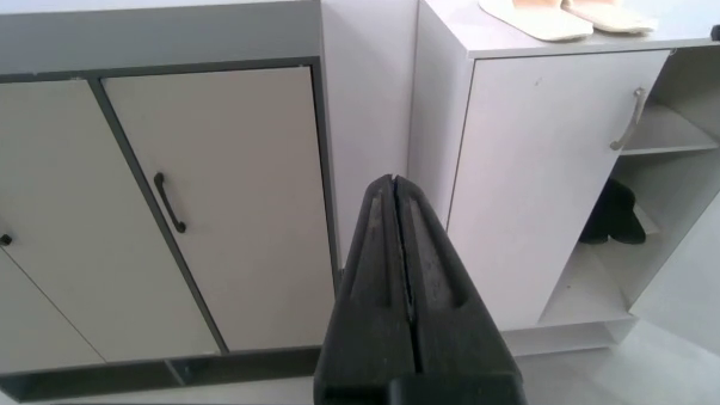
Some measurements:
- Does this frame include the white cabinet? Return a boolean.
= True
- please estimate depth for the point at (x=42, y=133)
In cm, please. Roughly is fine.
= 50
